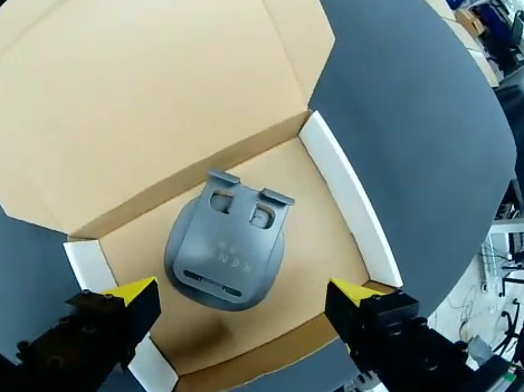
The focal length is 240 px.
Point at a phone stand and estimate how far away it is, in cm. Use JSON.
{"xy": [227, 250], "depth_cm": 14.4}
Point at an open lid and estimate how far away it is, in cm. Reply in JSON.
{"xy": [141, 83], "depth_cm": 11.0}
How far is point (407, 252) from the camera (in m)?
0.174
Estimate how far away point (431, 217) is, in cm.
18.0
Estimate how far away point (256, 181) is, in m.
0.174
